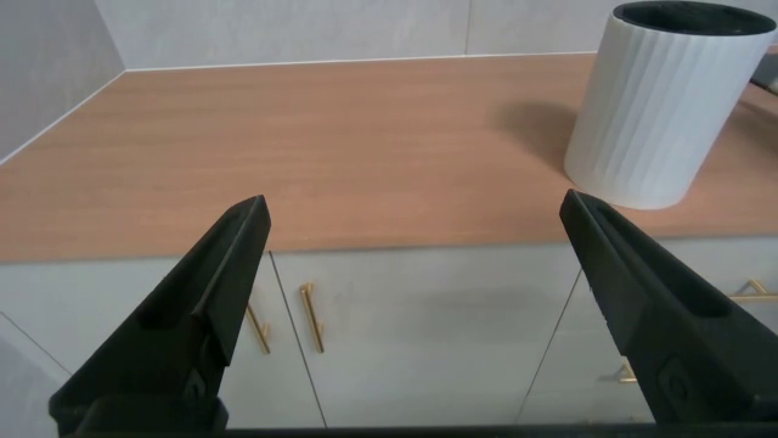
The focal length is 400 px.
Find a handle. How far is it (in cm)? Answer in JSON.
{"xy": [306, 290], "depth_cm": 51.0}
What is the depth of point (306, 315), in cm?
53.7
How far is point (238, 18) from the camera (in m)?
0.861
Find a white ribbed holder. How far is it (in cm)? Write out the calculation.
Position in the image: (669, 80)
Edges: (628, 205), (688, 34)
Size in pixels = sqrt((688 - 628)^2 + (205 - 34)^2) = 181 px
Physical size: about 19.5 cm
Distance = focal length * physical size / size in pixels = 400 * 19.5 / 181 = 43.1 cm
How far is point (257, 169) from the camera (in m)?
0.573
